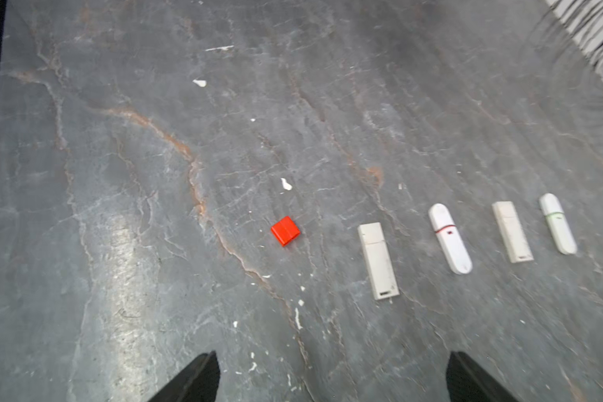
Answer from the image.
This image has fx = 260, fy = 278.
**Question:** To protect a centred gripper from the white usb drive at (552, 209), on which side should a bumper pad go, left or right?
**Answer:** right

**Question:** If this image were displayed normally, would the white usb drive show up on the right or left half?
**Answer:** right

